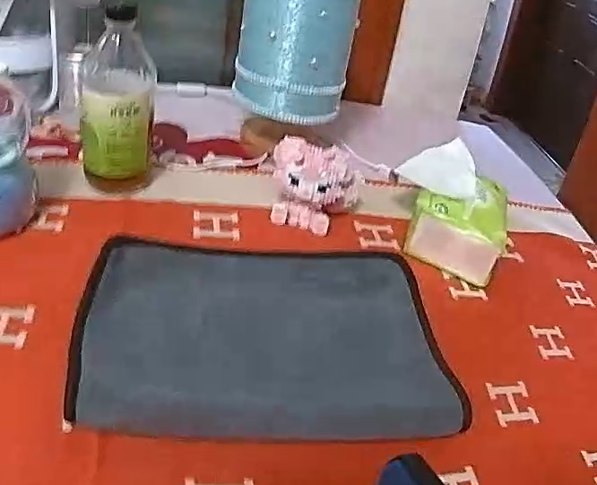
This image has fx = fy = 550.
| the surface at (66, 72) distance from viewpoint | 60 cm |
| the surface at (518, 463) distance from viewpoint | 40 cm |
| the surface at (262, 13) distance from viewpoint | 58 cm |
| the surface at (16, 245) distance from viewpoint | 46 cm |
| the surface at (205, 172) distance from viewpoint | 63 cm |
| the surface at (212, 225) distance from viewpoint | 55 cm |
